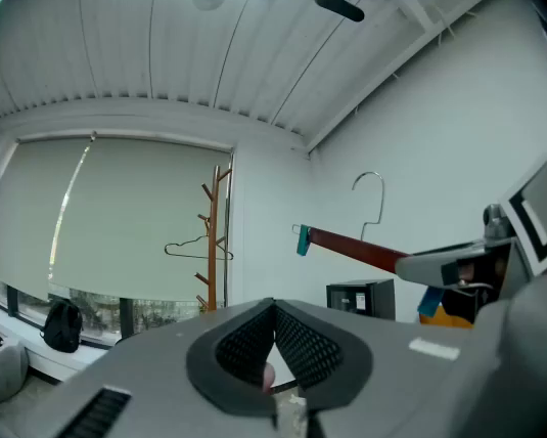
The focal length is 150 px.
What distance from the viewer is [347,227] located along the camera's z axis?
152.4 centimetres

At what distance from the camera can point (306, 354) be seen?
0.07 metres

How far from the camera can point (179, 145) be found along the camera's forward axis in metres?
1.54

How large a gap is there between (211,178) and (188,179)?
9.61 inches

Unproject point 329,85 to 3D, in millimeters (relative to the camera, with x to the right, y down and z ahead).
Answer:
(630, -1467, 1344)

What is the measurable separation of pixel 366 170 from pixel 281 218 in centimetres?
98.9

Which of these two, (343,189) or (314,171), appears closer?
(343,189)

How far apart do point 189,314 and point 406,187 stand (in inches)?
89.24

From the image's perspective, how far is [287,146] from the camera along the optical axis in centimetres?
199.0

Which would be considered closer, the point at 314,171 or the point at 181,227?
the point at 181,227

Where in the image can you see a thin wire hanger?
[198,251]

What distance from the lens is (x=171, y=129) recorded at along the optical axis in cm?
142.7

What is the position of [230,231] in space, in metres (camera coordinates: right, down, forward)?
(-0.398, 0.119, 1.392)

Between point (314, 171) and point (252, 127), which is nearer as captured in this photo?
point (252, 127)

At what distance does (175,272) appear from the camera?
115.0 centimetres

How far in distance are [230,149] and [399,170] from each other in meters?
1.81

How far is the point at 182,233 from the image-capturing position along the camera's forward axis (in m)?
1.28

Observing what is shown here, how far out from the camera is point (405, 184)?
1.04 metres
